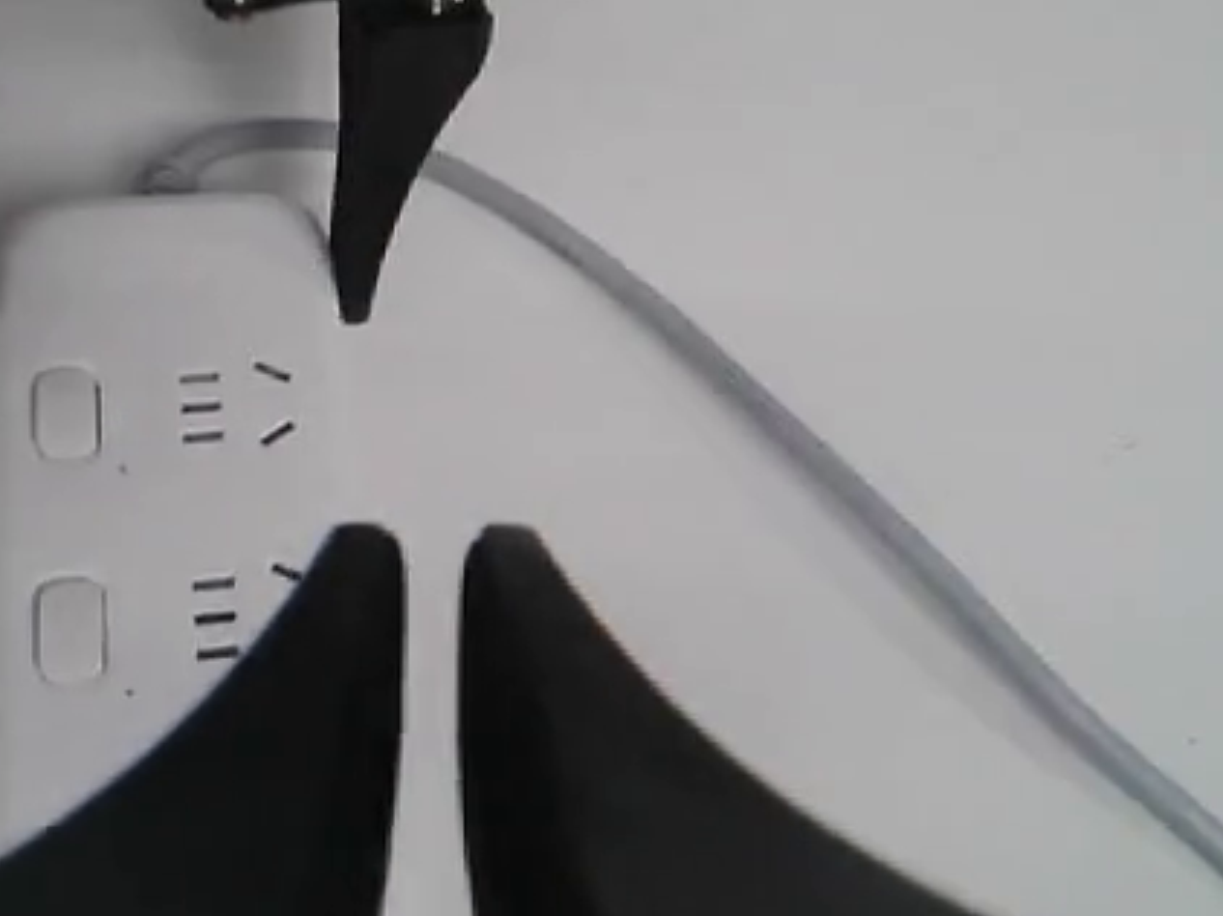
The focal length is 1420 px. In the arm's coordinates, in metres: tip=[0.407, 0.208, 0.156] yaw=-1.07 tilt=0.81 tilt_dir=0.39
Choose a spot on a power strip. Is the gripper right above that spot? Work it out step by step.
Power strip: at (163, 331)
Spot straight below the gripper: (291, 872)
Gap right in the picture ≈ -0.033 m
Gap up in the picture ≈ 0.099 m
Picture right, in the arm's axes = (cos(yaw), sin(yaw)) = (cos(-1.07), sin(-1.07)) = (0.480, -0.877)
Picture up, in the arm's axes = (-sin(yaw), cos(yaw)) = (0.877, 0.480)
Move = gap right · picture right + gap up · picture up = -0.033 · (0.480, -0.877) + 0.099 · (0.877, 0.480) = (0.071, 0.076) m
Target = tip + move = (0.407, 0.208) + (0.071, 0.076) = (0.478, 0.284) m
Length of the move = √(0.071² + 0.076²) = 0.104 m
Lined up (within 0.02 m)? 0.104 ≥ 0.02, so no
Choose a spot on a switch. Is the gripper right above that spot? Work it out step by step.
Switch: at (73, 607)
Spot straight below the gripper: (291, 872)
Gap right in the picture ≈ -0.044 m
Gap up in the picture ≈ 0.041 m
Picture right, in the arm's axes = (cos(yaw), sin(yaw)) = (cos(-1.07), sin(-1.07)) = (0.480, -0.877)
Picture up, in the arm's axes = (-sin(yaw), cos(yaw)) = (0.877, 0.480)
Move = gap right · picture right + gap up · picture up = -0.044 · (0.480, -0.877) + 0.041 · (0.877, 0.480) = (0.015, 0.058) m
Target = tip + move = (0.407, 0.208) + (0.015, 0.058) = (0.422, 0.266) m
Length of the move = √(0.015² + 0.058²) = 0.060 m
Lined up (within 0.02 m)? 0.060 ≥ 0.02, so no
